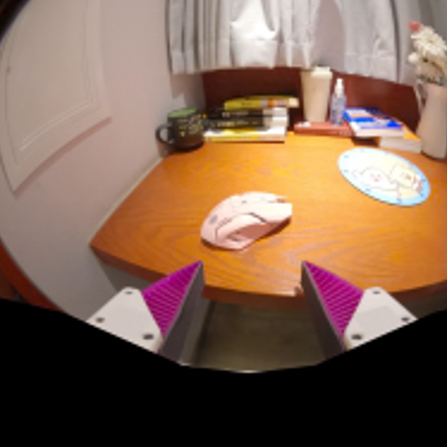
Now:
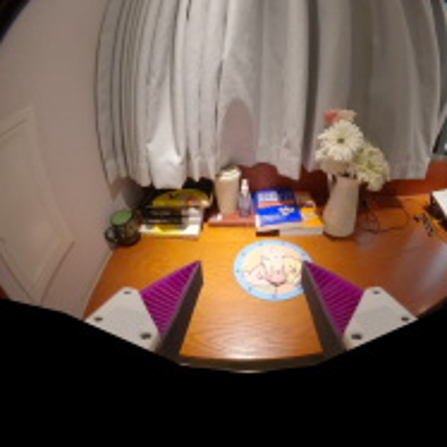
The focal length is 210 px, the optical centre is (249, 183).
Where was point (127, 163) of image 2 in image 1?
[199, 54]
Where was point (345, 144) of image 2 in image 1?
[436, 45]
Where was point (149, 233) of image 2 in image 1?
[217, 136]
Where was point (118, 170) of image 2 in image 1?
[185, 64]
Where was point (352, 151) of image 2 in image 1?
[444, 51]
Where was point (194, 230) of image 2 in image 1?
[279, 131]
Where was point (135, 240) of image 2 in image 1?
[196, 144]
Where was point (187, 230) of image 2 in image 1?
[270, 131]
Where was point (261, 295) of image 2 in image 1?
[383, 197]
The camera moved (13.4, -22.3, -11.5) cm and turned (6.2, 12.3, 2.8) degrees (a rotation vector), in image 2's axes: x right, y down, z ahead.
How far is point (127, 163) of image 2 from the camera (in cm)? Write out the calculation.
Match in image 1: (199, 54)
Lens distortion: too large to triangulate
Depth by eye: about 57.9 cm
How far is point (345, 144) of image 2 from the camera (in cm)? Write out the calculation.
Match in image 1: (436, 45)
Lens distortion: too large to triangulate
Depth by eye: about 47.1 cm
